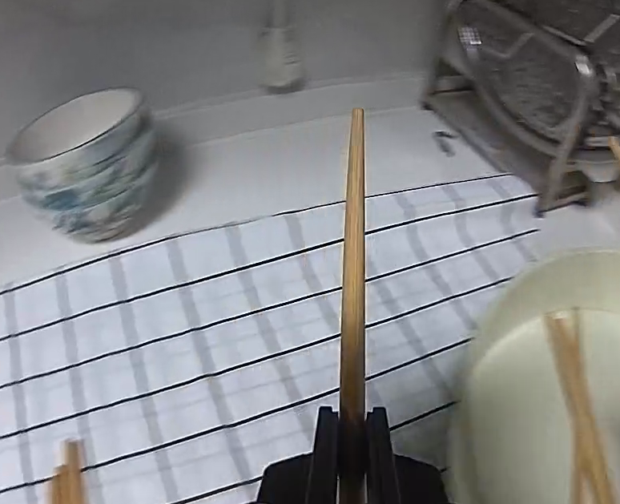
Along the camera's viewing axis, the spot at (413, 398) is 0.31 m out.
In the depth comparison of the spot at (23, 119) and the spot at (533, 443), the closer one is the spot at (533, 443).
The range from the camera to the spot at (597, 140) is 0.37 m.
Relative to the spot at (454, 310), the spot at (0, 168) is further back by 0.06 m.
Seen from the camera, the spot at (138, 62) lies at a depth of 0.42 m.
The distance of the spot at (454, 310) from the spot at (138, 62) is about 0.36 m.
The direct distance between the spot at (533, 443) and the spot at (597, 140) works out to 0.27 m.
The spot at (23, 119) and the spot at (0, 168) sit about 0.06 m from each other.
